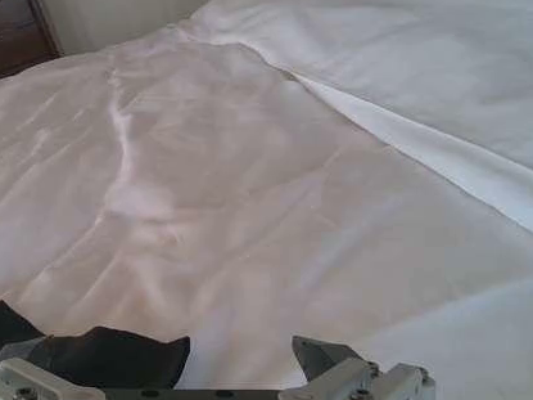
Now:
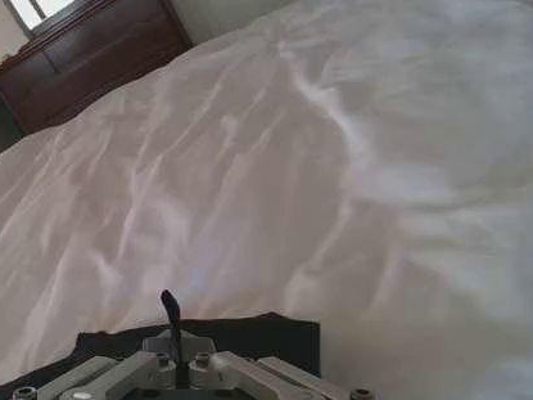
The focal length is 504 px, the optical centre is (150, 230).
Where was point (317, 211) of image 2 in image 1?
[77, 219]
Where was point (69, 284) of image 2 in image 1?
out of view
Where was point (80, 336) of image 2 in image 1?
out of view
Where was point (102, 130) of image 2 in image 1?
out of view
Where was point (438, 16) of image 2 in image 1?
[223, 69]
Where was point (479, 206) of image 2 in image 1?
[182, 222]
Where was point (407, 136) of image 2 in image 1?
[161, 163]
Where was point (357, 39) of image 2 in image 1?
[167, 77]
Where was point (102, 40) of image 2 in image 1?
out of view
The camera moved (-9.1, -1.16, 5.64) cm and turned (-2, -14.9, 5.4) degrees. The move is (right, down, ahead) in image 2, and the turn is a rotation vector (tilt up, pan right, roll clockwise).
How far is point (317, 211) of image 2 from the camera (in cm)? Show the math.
Same point in image 1: (77, 219)
Lens distortion: small
Corrected for the turn = (77, 219) rotated by (2, 14.9, -5.4) degrees = (207, 202)
Shift in x = 207 - 317 = -110 px
Pixels from centre = 207 - 150 = 57 px
Depth = (focal length × move right - pixels from centre × move ahead) / shift = (504 × (-9.1) - 57 × 5.64) / (-110) = (-4586.4 - 321.48) / (-110) = -4907.88 / (-110) = 44.6 cm
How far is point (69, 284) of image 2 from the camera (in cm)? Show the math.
Same point in image 1: out of view, so can't triangulate
Depth ≈ 56.3 cm
